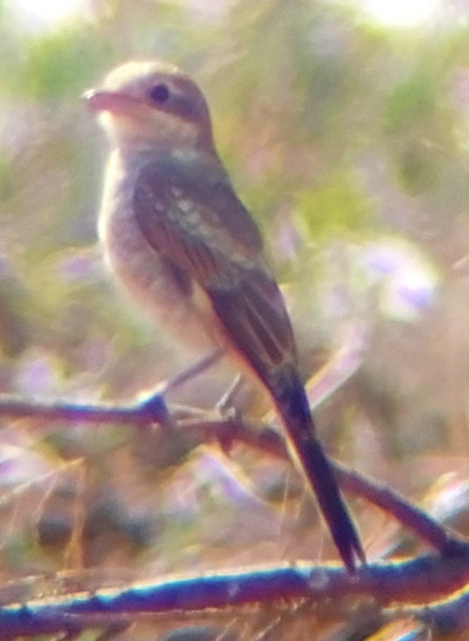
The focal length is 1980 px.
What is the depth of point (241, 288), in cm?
59.2
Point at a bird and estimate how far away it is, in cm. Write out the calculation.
Position in the image: (200, 253)
Opposite edges: (112, 72), (358, 564)
Size in pixels = sqrt((358 - 112)^2 + (564 - 72)^2) = 550 px
True size ≈ 16.8 cm
Distance from the camera = focal length * true size / size in pixels = 1980 * 16.8 / 550 = 60.5 cm
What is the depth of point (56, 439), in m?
0.68
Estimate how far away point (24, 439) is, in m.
0.65
